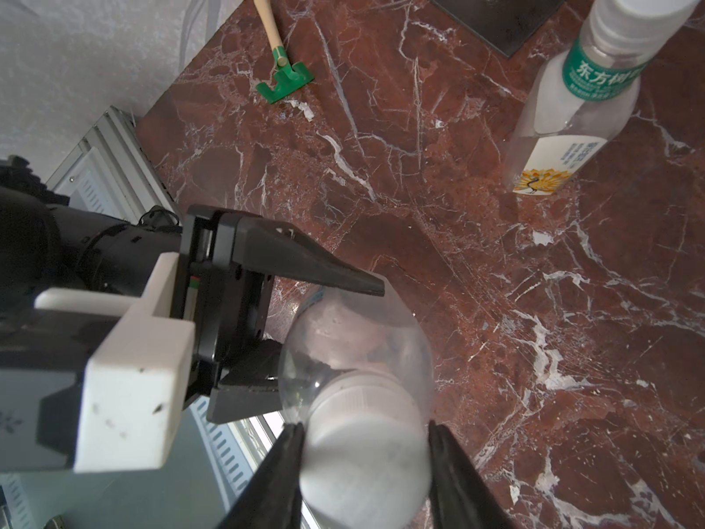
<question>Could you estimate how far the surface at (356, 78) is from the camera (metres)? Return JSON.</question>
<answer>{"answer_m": 0.404}</answer>
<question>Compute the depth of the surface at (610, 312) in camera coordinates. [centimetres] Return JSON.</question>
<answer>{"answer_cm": 28.9}</answer>
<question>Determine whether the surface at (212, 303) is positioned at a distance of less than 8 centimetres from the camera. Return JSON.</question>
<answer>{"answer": false}</answer>
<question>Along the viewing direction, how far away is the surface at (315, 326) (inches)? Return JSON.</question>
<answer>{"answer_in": 5.5}</answer>
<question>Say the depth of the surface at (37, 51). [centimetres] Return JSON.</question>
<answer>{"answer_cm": 44.8}</answer>
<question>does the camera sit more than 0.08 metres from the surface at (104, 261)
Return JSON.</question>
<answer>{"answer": true}</answer>
